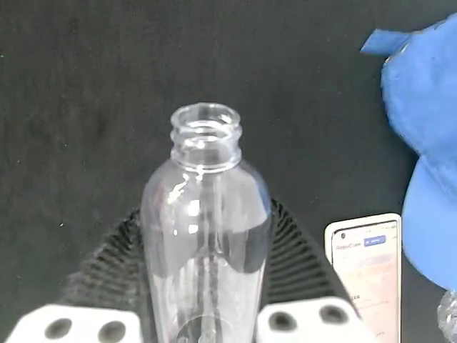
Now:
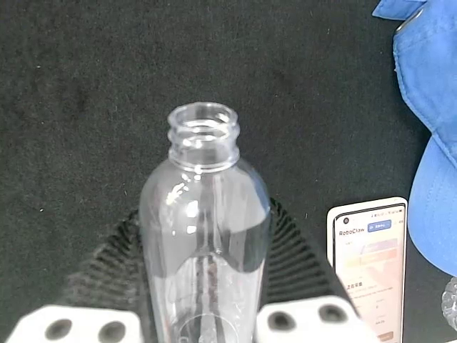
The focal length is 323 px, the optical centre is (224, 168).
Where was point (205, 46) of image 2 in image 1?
[213, 77]
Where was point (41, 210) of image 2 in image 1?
[61, 225]
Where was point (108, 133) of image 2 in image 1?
[124, 155]
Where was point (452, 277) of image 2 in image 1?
[446, 291]
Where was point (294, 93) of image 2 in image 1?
[293, 118]
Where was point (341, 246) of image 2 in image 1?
[339, 260]
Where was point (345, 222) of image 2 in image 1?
[342, 237]
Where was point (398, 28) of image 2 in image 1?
[386, 61]
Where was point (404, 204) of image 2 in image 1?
[397, 221]
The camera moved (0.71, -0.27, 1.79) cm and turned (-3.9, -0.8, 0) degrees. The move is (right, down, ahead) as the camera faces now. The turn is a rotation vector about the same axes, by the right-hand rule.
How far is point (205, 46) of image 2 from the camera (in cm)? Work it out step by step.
Match in image 1: (213, 77)
Lens distortion: small
With the camera's turn undone = (213, 77) rotated by (3.9, 0.8, 0) degrees = (217, 53)
Disparity in x = 217 − 205 = 12 px
Pixels from centre = 217 − 224 = -7 px
Depth = (focal length × move right − pixels from centre × move ahead) ÷ disparity = (323 × 0.71 − (-7) × 1.79) ÷ 12 = (229.33 − (-12.53)) ÷ 12 = 241.86 ÷ 12 = 20.2 cm
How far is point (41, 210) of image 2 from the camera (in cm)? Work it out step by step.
Match in image 1: (61, 225)
Lens distortion: small
With the camera's turn undone = (61, 225) rotated by (3.9, 0.8, 0) degrees = (68, 202)
Disparity in x = 68 − 41 = 27 px
Pixels from centre = 68 − 224 = -156 px
Depth = (focal length × move right − pixels from centre × move ahead) ÷ disparity = (323 × 0.71 − (-156) × 1.79) ÷ 27 = (229.33 − (-279.24)) ÷ 27 = 508.57 ÷ 27 = 18.8 cm
